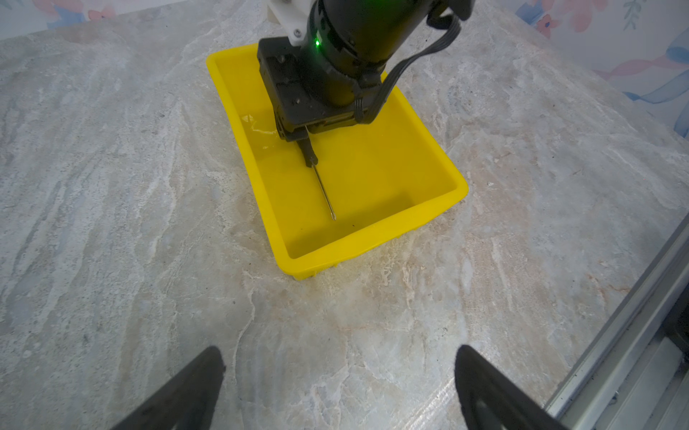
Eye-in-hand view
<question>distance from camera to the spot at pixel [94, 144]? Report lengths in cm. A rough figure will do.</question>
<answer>28</answer>
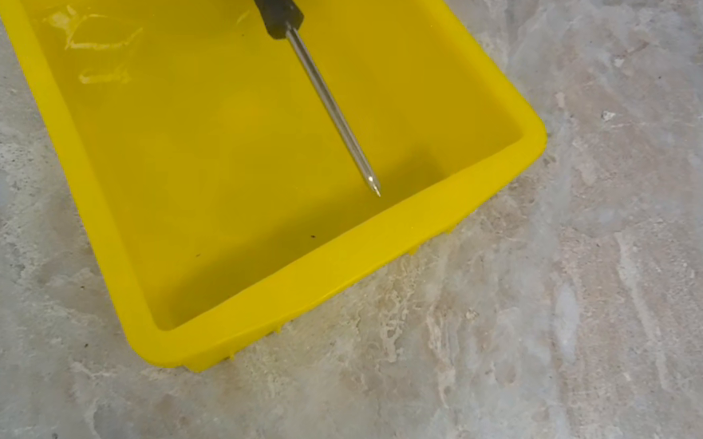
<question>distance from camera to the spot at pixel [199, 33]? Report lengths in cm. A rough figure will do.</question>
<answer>31</answer>
